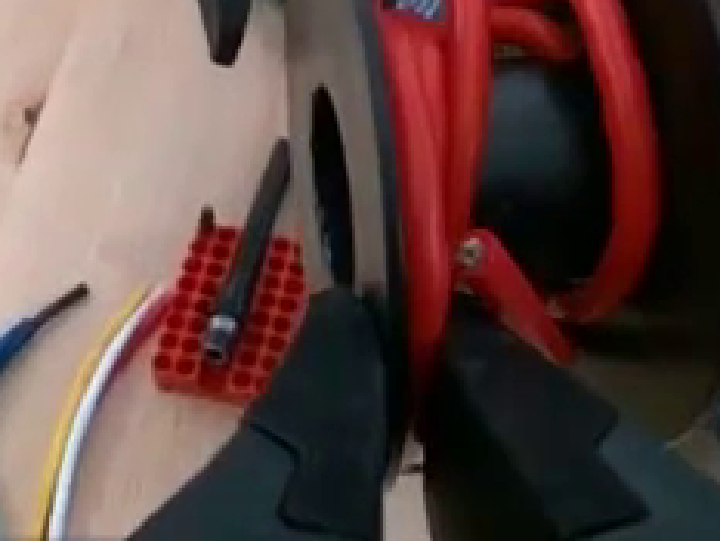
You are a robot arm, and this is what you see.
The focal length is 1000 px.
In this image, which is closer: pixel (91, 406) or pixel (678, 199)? Depth-wise, of pixel (91, 406) and pixel (678, 199), the nearer is pixel (678, 199).
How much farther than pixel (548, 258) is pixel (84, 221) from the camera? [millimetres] The depth offset of pixel (84, 221) relative to pixel (548, 258) is 279 mm.
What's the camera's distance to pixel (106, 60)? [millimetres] Seen from the camera, pixel (106, 60) lies at a depth of 437 mm.
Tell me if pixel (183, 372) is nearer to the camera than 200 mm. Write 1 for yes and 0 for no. 0
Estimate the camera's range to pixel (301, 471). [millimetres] Relative to the camera, pixel (301, 471) sits at a depth of 68 mm.
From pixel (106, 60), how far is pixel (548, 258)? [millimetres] Pixel (548, 258) lies at a distance from pixel (106, 60) of about 362 mm.
